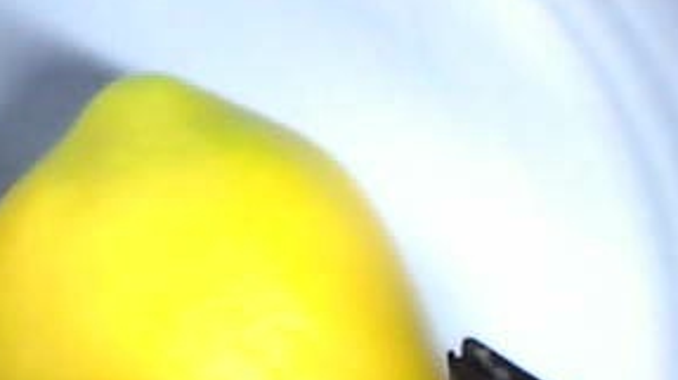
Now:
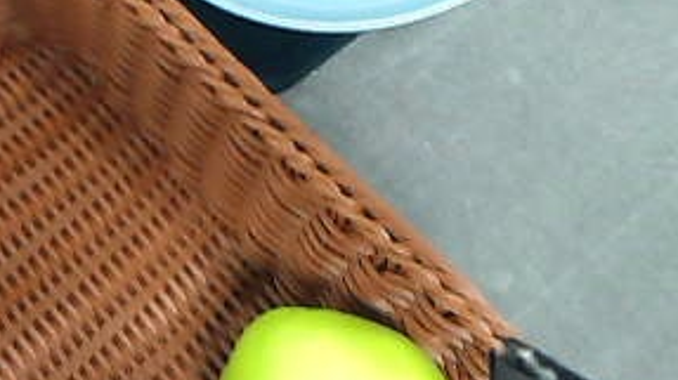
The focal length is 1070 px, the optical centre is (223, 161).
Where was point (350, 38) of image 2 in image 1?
out of view
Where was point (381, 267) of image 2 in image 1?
out of view
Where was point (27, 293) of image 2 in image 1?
out of view
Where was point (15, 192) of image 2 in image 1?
out of view
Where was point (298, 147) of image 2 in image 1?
out of view
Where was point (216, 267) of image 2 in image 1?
out of view
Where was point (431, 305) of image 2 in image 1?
out of view
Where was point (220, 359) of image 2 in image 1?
out of view
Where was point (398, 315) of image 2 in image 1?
out of view
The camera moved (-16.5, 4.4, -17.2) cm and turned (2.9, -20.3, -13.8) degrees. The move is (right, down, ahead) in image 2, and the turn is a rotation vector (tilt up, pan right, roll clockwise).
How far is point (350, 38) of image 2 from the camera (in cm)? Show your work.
Match in image 1: out of view, so can't triangulate
Depth by eye ≈ 43.4 cm
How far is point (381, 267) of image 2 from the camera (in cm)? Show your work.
Match in image 1: out of view, so can't triangulate
Depth by eye ≈ 35.2 cm
